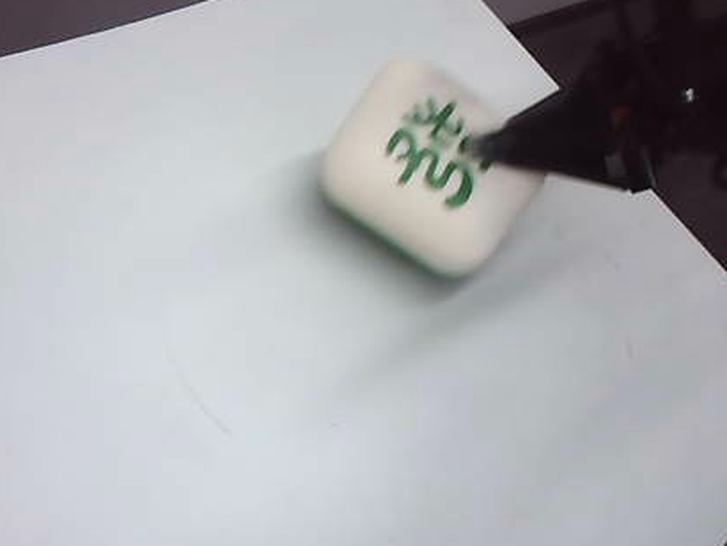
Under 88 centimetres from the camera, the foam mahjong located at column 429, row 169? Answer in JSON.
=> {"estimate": true}
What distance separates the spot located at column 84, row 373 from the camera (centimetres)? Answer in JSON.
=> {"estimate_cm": 35.6}
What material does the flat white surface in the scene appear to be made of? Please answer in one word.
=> Paper
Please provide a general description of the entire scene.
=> A rounded, cream-coloured block bearing a green character rests on a plain white surface. A dark, tapered gripper tip extends over the block from the right. Darker areas are visible beyond the edges of the white surface, and the image is somewhat blurred.
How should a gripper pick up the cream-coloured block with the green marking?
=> Grasp it gently by opposite sides.
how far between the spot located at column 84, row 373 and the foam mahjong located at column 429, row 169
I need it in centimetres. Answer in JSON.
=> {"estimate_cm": 18.8}
